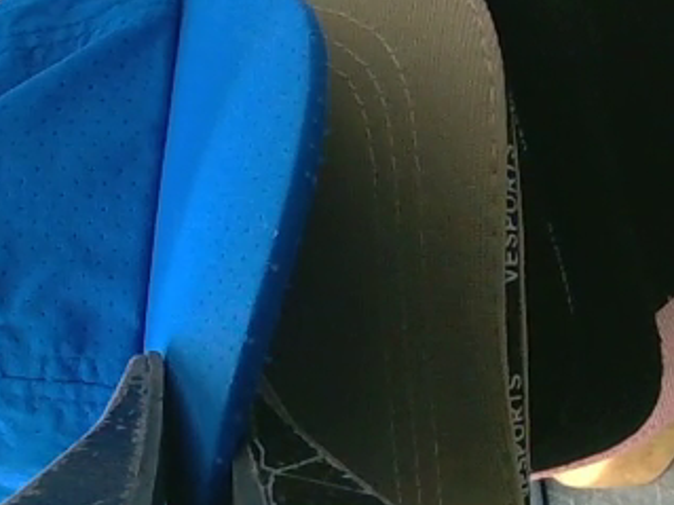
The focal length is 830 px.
Along the camera's viewing axis, the point at <47, 296> is 0.163 metres out.
Between the point at <199, 225> and the point at <47, 296>, the distance is 0.046 metres.
The point at <121, 3> has a depth from the camera of 0.174 metres.
Looking at the point at <334, 503> and the point at <413, 189>, the one further back is the point at <413, 189>.
Subtracting the depth of the point at <199, 225> from that of the point at <641, 476> gives 0.143 metres.
Measured from the camera, the point at <579, 170> is 0.165 metres away.
The vector from the point at <413, 189> to the point at <334, 503> has a length of 0.076 metres.
